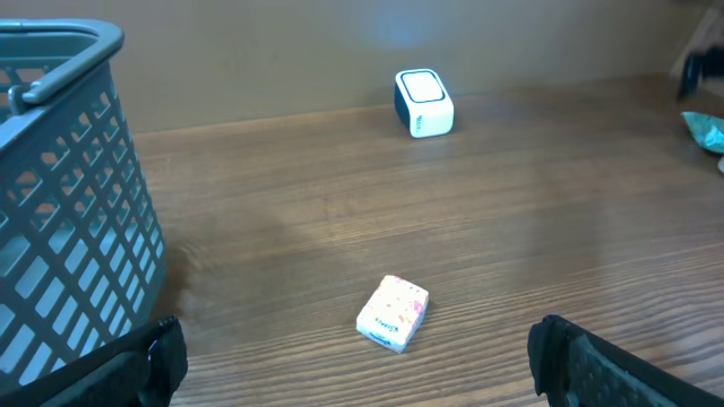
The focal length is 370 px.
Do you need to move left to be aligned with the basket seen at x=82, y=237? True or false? true
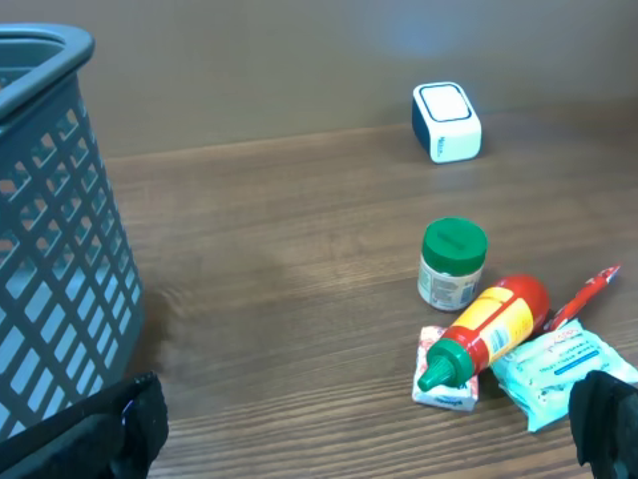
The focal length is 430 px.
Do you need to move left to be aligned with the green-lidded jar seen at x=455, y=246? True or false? false
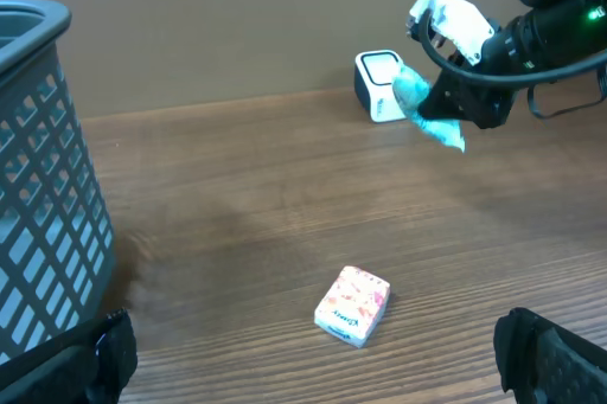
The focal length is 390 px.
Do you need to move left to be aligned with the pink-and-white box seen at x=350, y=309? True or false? false
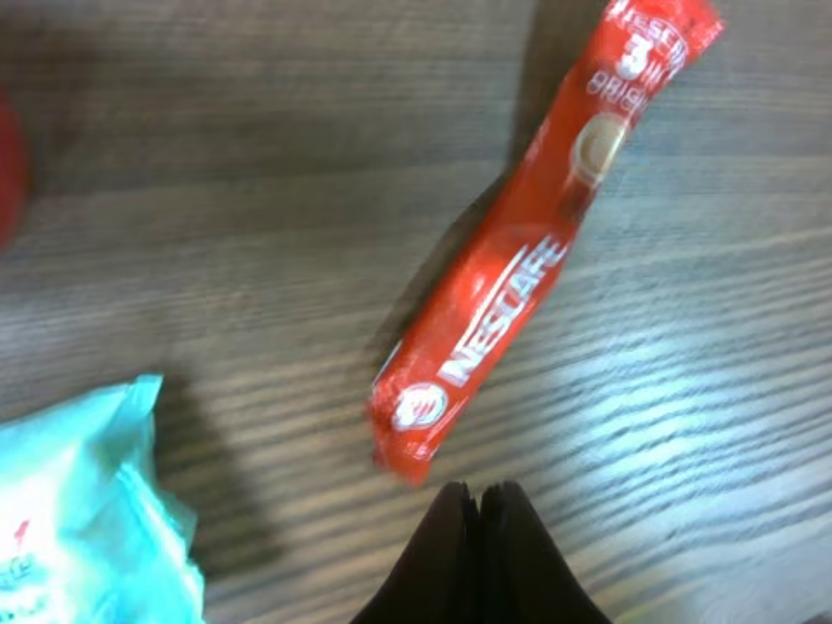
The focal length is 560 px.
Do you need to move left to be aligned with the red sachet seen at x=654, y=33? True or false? false
